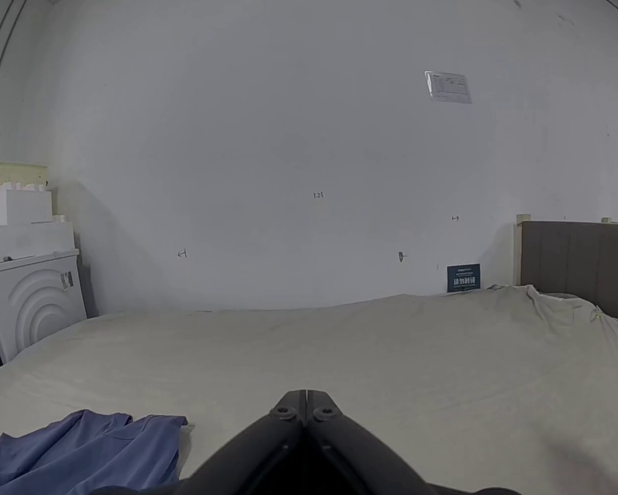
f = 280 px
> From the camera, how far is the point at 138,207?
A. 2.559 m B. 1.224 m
B. 1.224 m
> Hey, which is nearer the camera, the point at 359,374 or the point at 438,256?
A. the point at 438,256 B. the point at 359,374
B. the point at 359,374
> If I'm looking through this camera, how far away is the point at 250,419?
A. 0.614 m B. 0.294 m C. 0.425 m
C. 0.425 m
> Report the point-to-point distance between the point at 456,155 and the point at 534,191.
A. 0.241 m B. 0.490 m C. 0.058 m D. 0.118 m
B. 0.490 m
